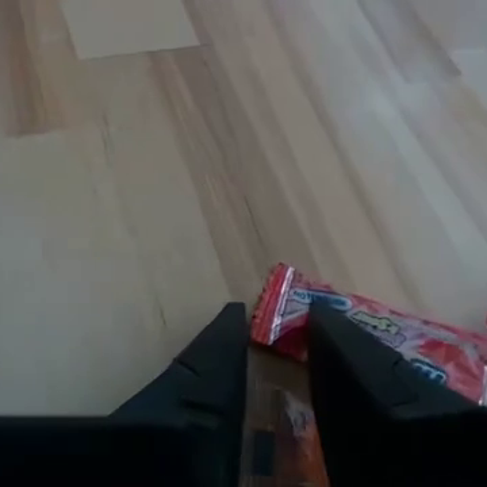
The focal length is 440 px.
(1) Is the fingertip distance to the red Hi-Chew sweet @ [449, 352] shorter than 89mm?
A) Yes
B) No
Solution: A) Yes
